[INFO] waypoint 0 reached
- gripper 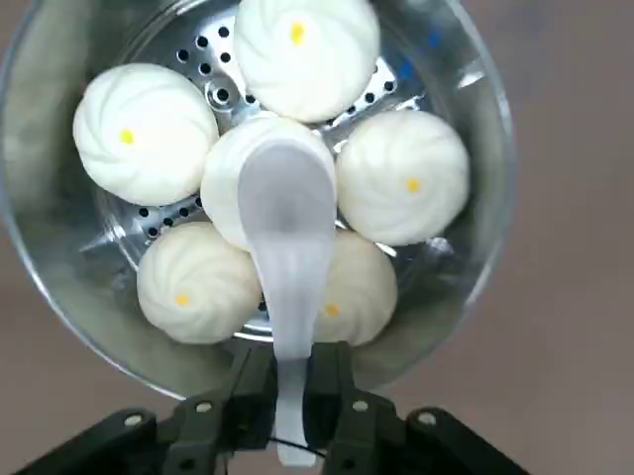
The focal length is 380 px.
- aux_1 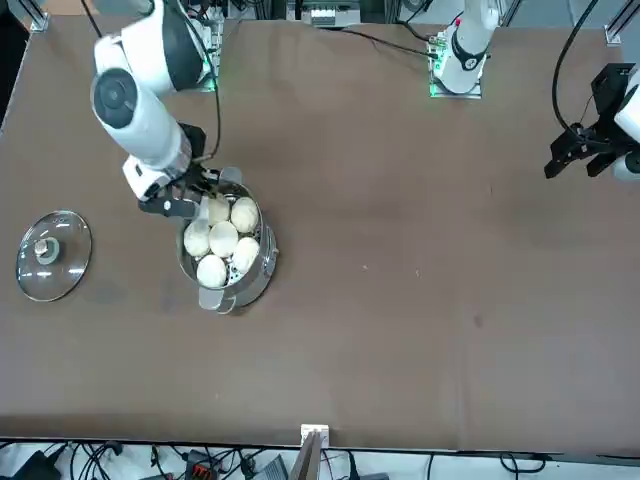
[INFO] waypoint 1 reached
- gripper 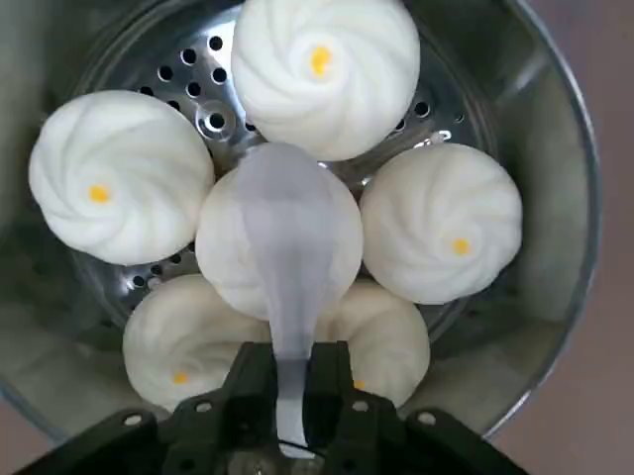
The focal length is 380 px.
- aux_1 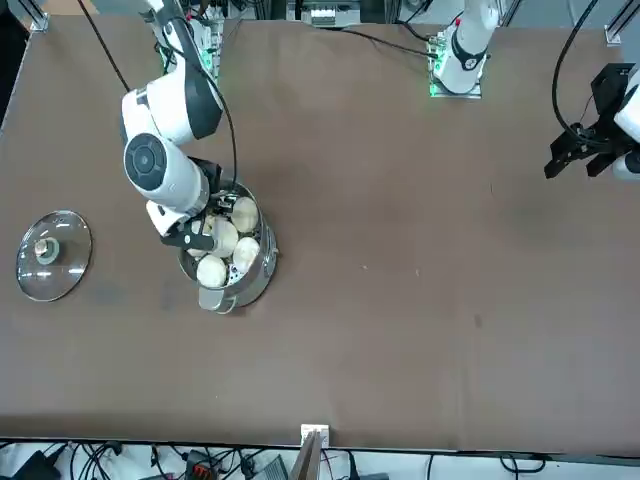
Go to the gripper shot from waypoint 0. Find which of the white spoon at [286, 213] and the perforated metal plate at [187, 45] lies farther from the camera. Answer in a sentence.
As for the white spoon at [286, 213] and the perforated metal plate at [187, 45], the farther away is the perforated metal plate.
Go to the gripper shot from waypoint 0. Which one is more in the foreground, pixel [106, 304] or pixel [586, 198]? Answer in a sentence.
In the comparison between pixel [106, 304] and pixel [586, 198], the closer to the camera is pixel [106, 304].
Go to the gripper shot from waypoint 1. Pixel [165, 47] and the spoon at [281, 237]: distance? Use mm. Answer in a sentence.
Measured in 3D, the distance from pixel [165, 47] to the spoon at [281, 237] is 115 mm.
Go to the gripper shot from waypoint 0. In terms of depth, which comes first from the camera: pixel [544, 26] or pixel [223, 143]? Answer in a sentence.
Comparing pixel [544, 26] with pixel [223, 143], the nearer to the camera is pixel [223, 143].
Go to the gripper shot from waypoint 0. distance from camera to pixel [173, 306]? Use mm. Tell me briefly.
Pixel [173, 306] has a depth from the camera of 220 mm.
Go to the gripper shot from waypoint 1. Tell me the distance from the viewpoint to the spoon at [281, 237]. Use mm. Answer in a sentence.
The distance between the lens and the spoon at [281, 237] is 142 mm.
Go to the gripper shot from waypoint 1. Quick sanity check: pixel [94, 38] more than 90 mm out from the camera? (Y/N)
Y.
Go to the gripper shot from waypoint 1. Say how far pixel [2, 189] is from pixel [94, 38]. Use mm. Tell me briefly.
Straight-line distance, pixel [2, 189] to pixel [94, 38]: 78 mm.
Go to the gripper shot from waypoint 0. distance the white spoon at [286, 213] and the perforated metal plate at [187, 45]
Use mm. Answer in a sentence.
The straight-line distance between the white spoon at [286, 213] and the perforated metal plate at [187, 45] is 153 mm.
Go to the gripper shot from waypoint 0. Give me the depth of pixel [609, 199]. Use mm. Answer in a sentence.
Relative to the camera, pixel [609, 199] sits at a depth of 382 mm.
